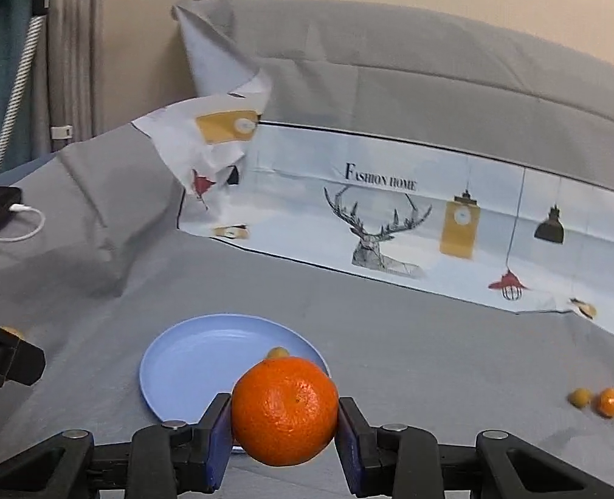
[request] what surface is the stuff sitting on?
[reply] It's sitting on a flat surface with a plain grey covering.
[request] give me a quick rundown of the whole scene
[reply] A black gripper holds an orange, mandarin-like fruit in front of a light blue plate with a small yellowish-brown round object on it. Another small round object and an orange one sit at the right edge. Behind them is a white printed strip with a deer, lamps and the words "Fashion Home".
[request] Say the depth of point (364, 352). Measure in mm. A rough figure will do. Tell me briefly.
[reply] About 531 millimeters.
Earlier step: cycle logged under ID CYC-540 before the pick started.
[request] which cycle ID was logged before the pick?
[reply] CYC-540
[request] the depth at point (37, 16)? Measure in mm. A rough figure will do. Tell me briefly.
[reply] Looks like 687 millimeters.
